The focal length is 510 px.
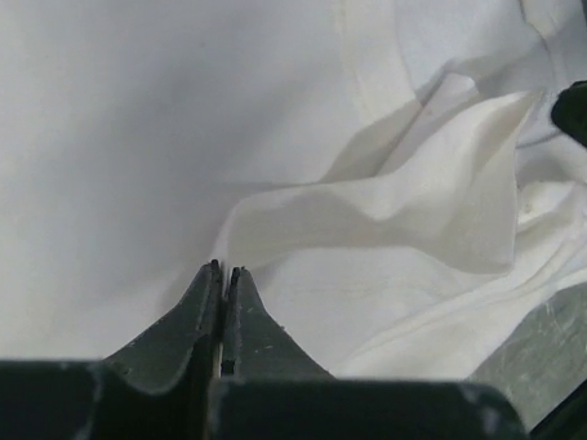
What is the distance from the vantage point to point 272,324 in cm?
9.9

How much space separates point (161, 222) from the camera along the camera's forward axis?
168mm

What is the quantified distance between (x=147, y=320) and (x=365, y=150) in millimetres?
104

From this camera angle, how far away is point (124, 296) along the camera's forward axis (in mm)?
169

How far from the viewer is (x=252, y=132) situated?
17.4 centimetres

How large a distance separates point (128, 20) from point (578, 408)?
0.360 meters

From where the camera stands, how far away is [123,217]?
0.161 m

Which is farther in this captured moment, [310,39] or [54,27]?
[310,39]

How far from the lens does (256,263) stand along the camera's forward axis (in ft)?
0.605

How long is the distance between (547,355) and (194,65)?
27.2 centimetres

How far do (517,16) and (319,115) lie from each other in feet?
0.334

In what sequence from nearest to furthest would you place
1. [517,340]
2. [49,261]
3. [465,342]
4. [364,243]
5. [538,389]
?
1. [49,261]
2. [364,243]
3. [465,342]
4. [517,340]
5. [538,389]

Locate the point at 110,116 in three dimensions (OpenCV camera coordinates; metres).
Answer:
(-0.056, -0.031, 0.149)

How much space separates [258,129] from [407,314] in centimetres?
10.3

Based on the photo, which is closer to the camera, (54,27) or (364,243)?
(54,27)

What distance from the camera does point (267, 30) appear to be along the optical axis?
166 mm

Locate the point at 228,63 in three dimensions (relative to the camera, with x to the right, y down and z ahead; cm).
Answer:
(-2.1, -5.1, 16.3)

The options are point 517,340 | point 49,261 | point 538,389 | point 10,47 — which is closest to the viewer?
point 10,47

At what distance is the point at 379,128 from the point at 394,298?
69mm

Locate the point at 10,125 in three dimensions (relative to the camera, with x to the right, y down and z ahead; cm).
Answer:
(-8.0, -2.7, 13.6)

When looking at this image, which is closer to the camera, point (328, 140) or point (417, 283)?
point (328, 140)

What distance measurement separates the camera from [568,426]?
1.128 feet

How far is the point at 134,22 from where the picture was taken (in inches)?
5.70
